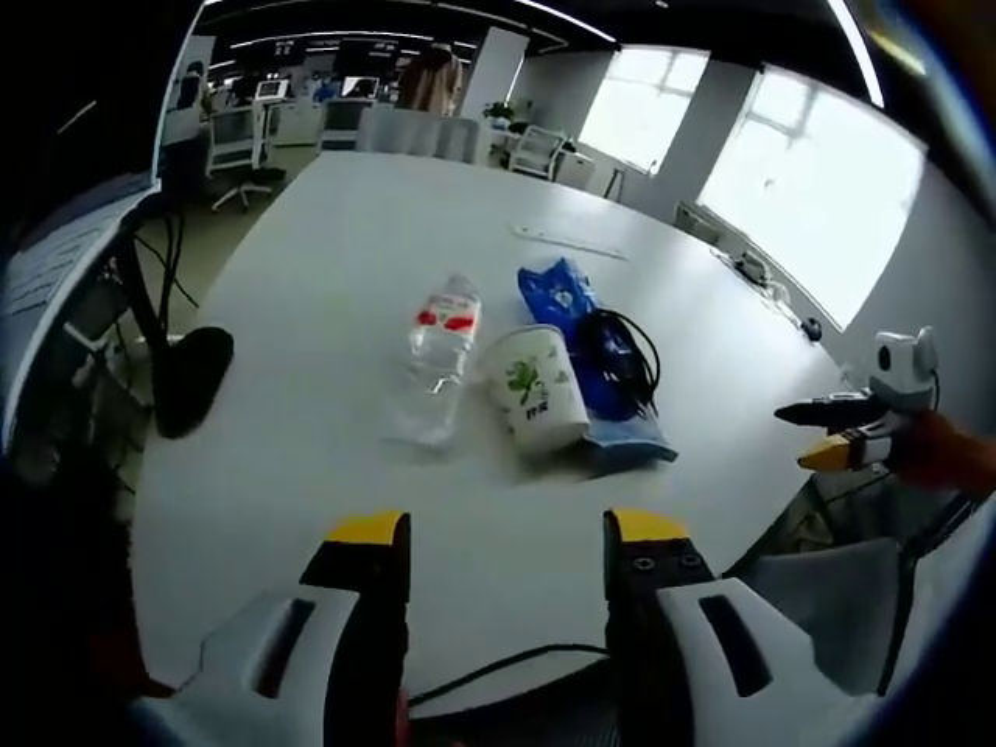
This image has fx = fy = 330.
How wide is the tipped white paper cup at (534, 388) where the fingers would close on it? I'd say 6.0 cm.
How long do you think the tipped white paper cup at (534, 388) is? Roughly 9.1 cm.
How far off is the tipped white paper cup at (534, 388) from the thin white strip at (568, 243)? I'd say 46.6 cm.
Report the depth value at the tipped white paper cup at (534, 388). The tipped white paper cup at (534, 388) sits about 22.3 cm away.
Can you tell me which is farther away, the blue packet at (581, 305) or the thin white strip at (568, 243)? My answer is the thin white strip.
